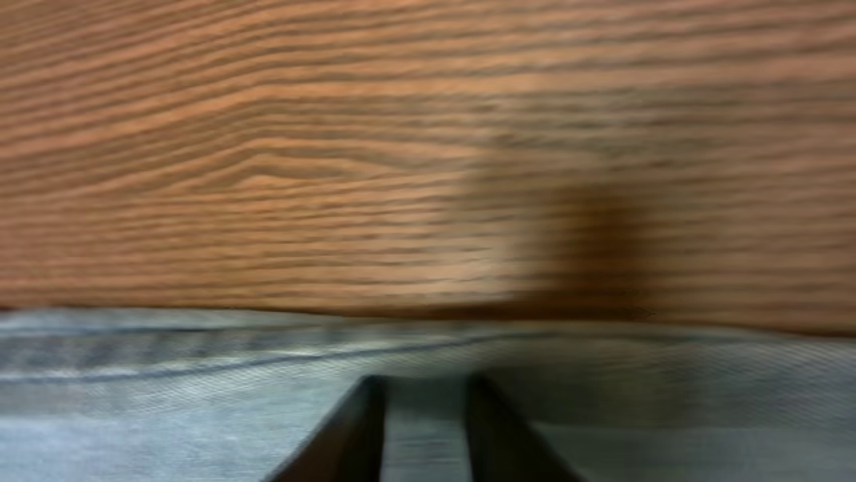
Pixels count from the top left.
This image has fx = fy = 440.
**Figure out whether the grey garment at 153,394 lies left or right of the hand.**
Left

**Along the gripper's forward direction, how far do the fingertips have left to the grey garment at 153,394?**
1.9 cm

